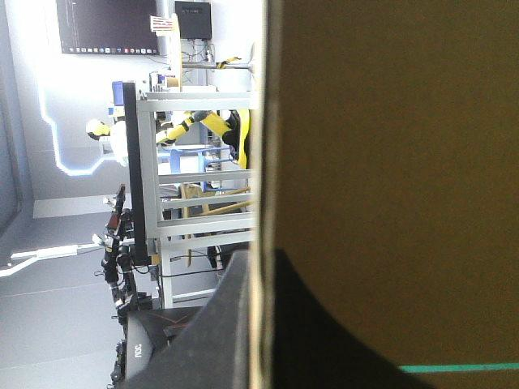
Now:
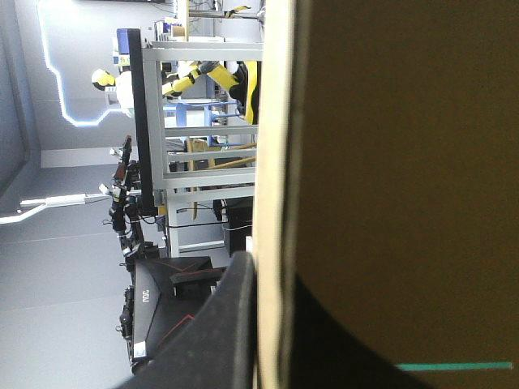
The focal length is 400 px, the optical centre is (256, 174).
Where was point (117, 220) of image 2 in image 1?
[109, 271]
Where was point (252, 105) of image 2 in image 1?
[245, 150]
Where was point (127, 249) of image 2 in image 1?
[119, 301]
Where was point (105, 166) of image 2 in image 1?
[99, 214]
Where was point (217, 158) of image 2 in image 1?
[211, 203]
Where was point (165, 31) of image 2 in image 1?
[159, 82]
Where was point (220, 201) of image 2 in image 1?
[214, 247]
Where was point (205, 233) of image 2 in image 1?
[200, 282]
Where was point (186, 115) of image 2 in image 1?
[180, 161]
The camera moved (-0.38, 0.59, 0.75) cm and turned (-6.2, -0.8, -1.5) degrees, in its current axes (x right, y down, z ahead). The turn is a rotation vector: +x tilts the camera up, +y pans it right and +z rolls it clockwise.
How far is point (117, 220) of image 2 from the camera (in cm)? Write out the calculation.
Match in image 1: (109, 271)
Lens distortion: small
With the camera's turn undone = (109, 271) rotated by (6.2, 0.8, 1.5) degrees = (116, 222)
Parallax in y = 222 - 220 = 2 px, too small to triangulate
Depth by eye ≈ 191.2 cm
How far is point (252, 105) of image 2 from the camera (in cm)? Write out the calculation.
Match in image 1: (245, 150)
Lens distortion: small
With the camera's turn undone = (245, 150) rotated by (6.2, 0.8, 1.5) degrees = (252, 106)
Parallax in y = 106 - 105 = 1 px, too small to triangulate
Depth by eye ≈ 324.5 cm
